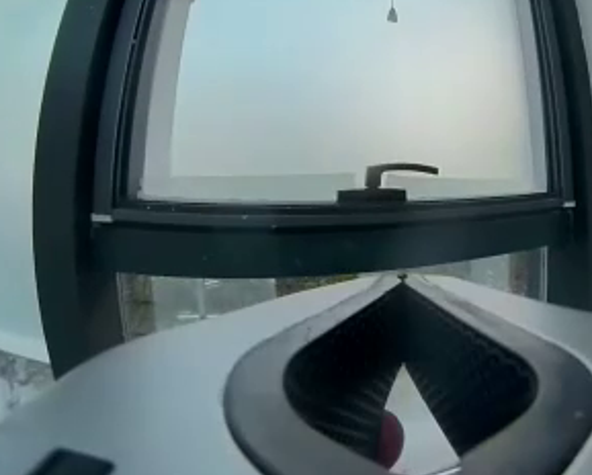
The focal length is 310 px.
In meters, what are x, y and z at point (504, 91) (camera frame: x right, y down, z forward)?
(0.436, -0.294, 0.499)

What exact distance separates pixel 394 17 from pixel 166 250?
1.875ft

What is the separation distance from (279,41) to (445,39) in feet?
1.109

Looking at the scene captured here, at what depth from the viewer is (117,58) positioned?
0.407m

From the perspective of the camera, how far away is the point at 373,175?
0.498 meters

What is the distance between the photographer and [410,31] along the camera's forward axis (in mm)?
477

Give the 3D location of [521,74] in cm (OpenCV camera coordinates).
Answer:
(49.1, -34.2, 49.2)

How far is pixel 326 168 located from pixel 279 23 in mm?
278

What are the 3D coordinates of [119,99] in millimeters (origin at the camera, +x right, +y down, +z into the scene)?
(-267, -178, 421)

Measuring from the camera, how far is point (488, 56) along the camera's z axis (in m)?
0.485

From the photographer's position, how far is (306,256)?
0.488m

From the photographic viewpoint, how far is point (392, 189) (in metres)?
0.498

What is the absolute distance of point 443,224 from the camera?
48.4 centimetres

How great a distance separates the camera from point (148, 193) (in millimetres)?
518

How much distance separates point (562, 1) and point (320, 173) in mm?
653

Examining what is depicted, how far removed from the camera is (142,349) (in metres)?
0.076

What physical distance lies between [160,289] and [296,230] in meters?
0.285

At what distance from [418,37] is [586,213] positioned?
1.658ft
